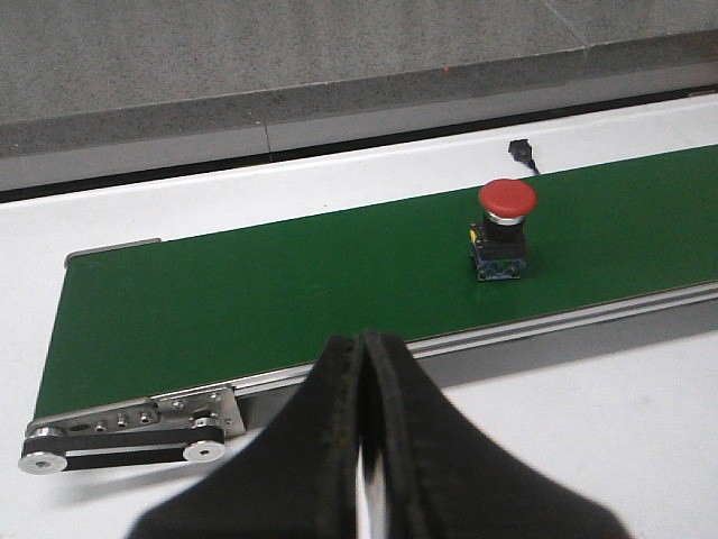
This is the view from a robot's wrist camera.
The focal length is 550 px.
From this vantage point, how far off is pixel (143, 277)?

about 438 mm

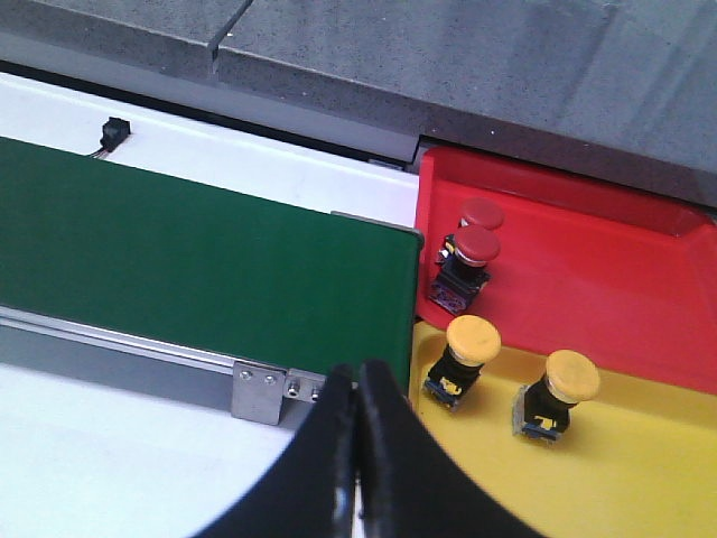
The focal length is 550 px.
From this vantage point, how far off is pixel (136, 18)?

about 550 mm

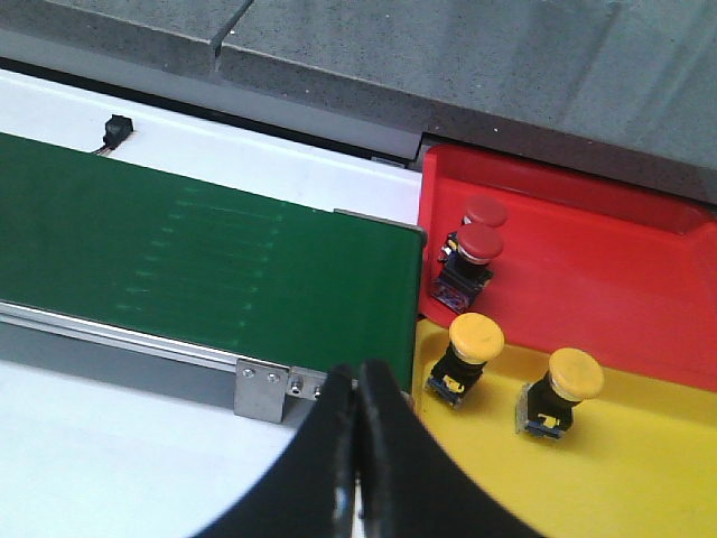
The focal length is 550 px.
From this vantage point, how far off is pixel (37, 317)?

about 341 mm

